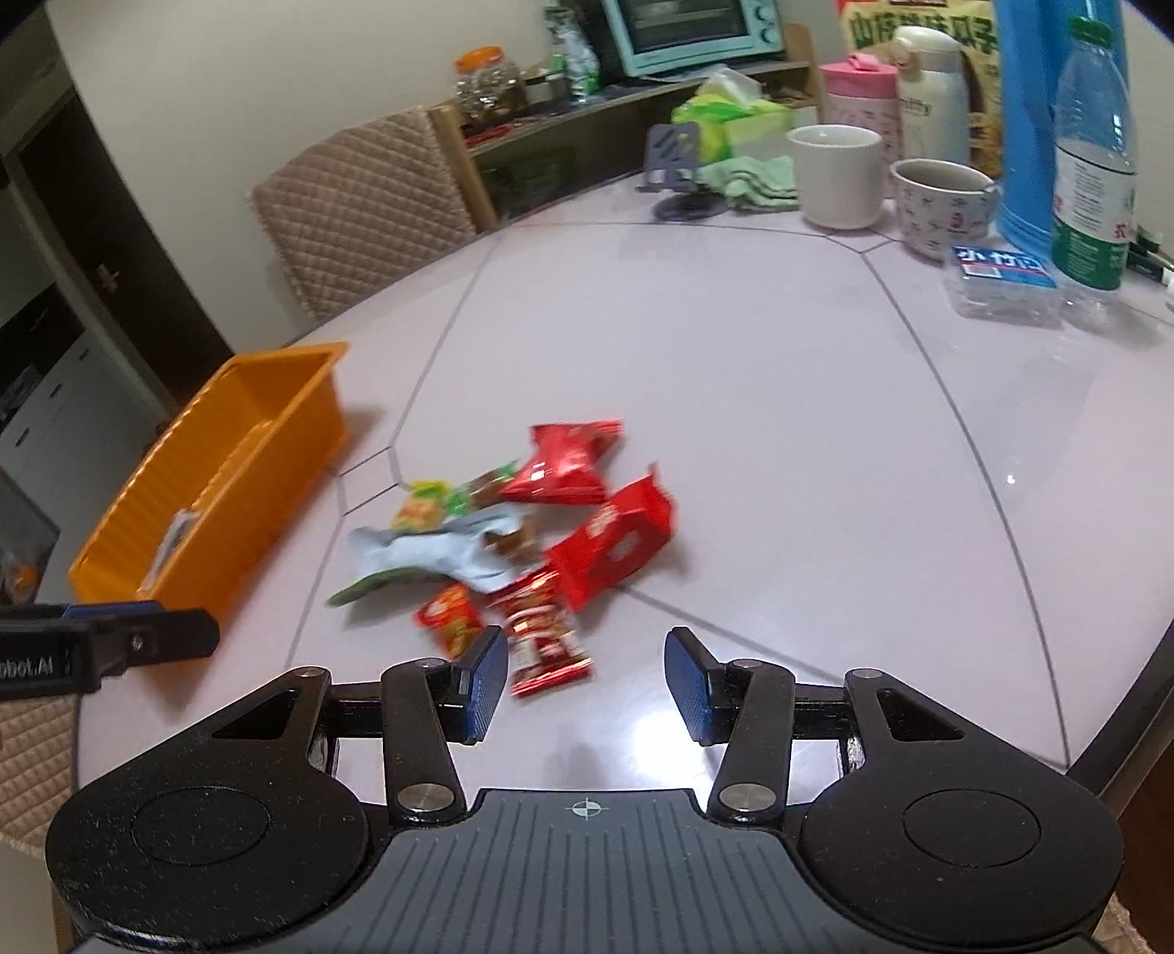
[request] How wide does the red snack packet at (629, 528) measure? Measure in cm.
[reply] 3.0 cm
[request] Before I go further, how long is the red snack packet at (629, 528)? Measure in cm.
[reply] 6.2 cm
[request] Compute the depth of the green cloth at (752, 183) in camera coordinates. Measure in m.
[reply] 0.445 m
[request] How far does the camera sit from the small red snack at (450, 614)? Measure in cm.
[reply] 24.0 cm
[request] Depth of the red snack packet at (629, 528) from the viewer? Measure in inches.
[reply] 9.1 in
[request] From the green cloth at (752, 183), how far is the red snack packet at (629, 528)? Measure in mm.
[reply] 411 mm
